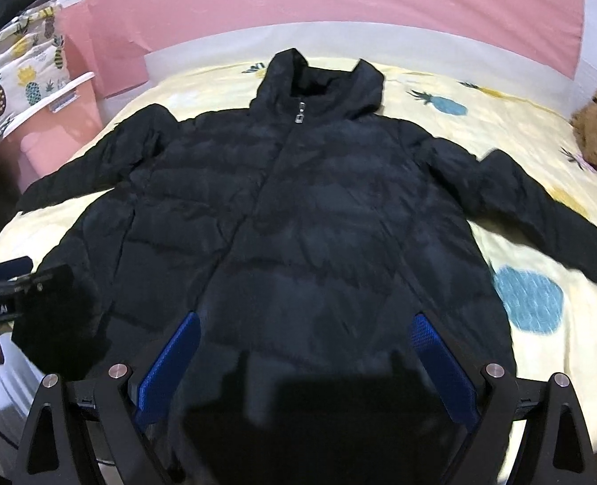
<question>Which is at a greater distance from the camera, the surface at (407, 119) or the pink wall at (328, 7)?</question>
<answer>pink wall at (328, 7)</answer>
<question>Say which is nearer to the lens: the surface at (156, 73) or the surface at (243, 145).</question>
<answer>surface at (243, 145)</answer>
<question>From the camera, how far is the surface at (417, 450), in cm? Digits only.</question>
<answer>11.9</answer>
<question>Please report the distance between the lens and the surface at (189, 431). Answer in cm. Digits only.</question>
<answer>13.3</answer>
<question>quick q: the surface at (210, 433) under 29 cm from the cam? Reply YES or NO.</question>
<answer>YES</answer>
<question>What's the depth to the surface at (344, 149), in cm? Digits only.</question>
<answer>35.7</answer>
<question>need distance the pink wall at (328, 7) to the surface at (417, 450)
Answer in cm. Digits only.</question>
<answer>98.5</answer>
